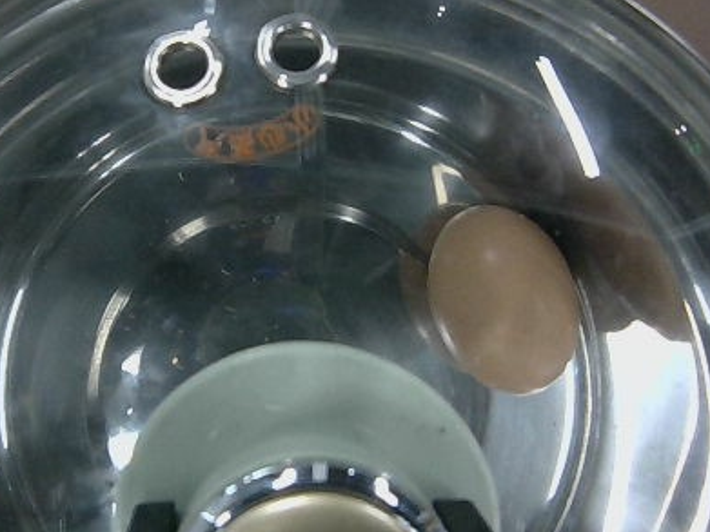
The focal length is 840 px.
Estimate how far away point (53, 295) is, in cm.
26.5
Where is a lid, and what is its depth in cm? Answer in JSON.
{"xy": [197, 144], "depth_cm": 25.0}
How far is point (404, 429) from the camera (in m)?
0.156
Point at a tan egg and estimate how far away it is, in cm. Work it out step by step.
Location: (503, 305)
Edges: (461, 214), (546, 385)
Span in the image = √((546 - 461)² + (385 - 214)²) = 191 px
True span ≈ 5.7 cm
Depth = focal length × true span / span in the image = 840 × 5.7 / 191 = 25.1 cm
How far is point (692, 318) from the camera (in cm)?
21.4
